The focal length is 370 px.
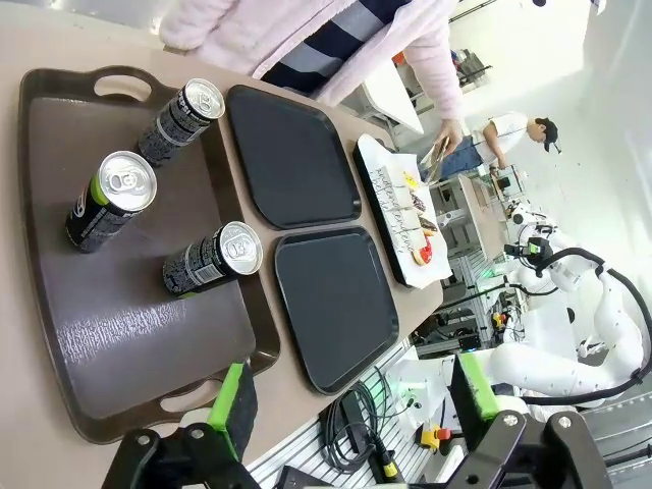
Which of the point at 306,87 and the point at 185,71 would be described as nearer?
the point at 185,71

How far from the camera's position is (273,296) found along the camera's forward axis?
0.525m

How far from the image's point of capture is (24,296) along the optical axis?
0.816ft

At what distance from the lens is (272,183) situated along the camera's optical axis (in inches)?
23.02

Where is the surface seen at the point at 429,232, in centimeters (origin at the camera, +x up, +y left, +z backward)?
(8.4, -26.3, -98.3)

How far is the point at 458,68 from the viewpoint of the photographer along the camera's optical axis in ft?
11.780

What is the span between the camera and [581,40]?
2422 millimetres

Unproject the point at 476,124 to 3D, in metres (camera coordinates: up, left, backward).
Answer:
(1.532, -1.581, -3.671)

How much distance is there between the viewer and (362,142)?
856 mm

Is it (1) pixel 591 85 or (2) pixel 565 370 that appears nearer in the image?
(2) pixel 565 370

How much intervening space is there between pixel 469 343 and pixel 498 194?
4.292 ft

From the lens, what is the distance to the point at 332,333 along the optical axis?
2.009ft

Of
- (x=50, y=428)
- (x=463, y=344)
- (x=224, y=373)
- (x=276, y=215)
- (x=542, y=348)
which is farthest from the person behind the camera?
(x=463, y=344)

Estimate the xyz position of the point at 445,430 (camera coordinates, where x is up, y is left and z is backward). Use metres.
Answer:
(-0.528, -0.354, -1.044)

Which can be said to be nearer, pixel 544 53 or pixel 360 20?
pixel 360 20

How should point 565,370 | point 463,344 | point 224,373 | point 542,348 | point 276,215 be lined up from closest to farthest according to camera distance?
1. point 224,373
2. point 276,215
3. point 565,370
4. point 542,348
5. point 463,344

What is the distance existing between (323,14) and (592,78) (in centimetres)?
352.5

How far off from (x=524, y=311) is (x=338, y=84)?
2.538 metres

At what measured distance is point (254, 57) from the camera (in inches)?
24.31

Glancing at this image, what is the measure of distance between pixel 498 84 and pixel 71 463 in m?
4.293

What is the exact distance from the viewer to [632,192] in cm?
279.5

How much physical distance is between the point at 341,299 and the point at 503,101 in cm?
376.5

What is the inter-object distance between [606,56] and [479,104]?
1602 millimetres
